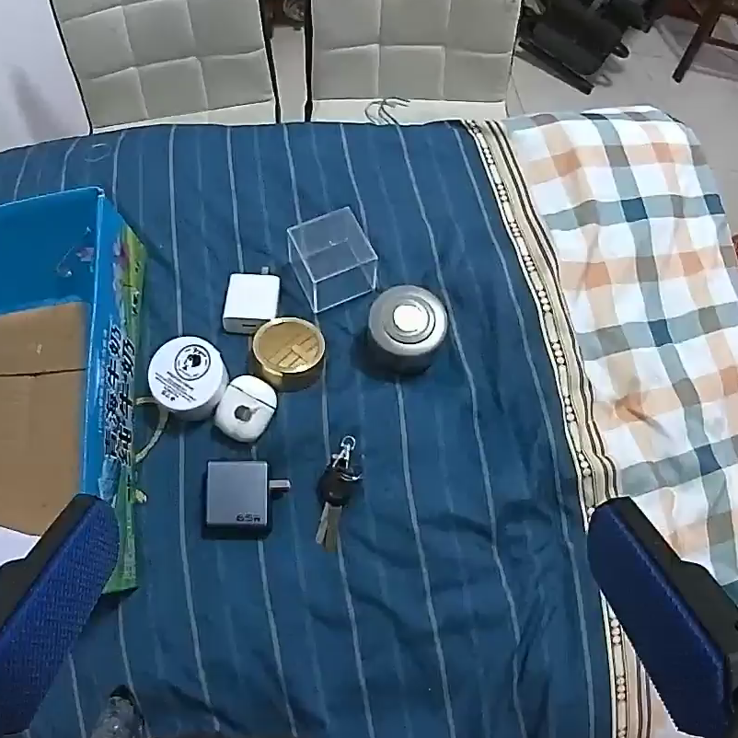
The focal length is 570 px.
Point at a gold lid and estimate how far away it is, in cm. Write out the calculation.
Location: (286, 346)
Edges: (251, 353), (324, 353)
Size in pixels = 324 - 251 = 73 px
Actual size ≈ 6.8 cm
Distance = focal length · actual size / size in pixels = 570 · 6.8 / 73 = 53.1 cm
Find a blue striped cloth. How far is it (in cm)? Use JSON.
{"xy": [444, 640], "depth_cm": 43.8}
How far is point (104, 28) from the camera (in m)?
0.928
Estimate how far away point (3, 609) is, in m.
0.074
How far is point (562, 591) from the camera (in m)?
0.446
